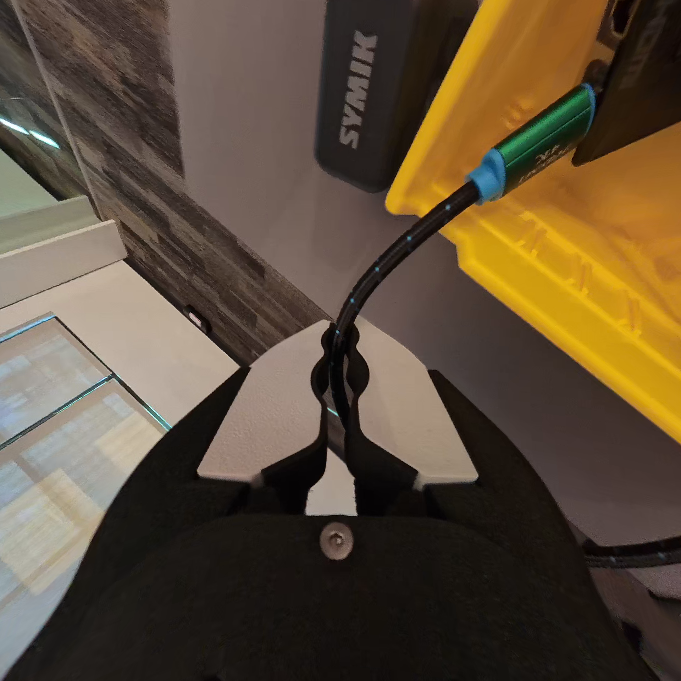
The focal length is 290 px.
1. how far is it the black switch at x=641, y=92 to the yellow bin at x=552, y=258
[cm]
5.0
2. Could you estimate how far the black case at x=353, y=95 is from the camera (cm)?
12.6
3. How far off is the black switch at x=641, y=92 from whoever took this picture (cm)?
7.9
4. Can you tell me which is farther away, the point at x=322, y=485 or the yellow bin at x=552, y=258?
point at x=322, y=485
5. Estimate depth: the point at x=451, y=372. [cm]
26.7
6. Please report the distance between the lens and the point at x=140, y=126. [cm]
146.5
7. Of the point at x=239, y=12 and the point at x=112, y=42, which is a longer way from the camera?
point at x=112, y=42
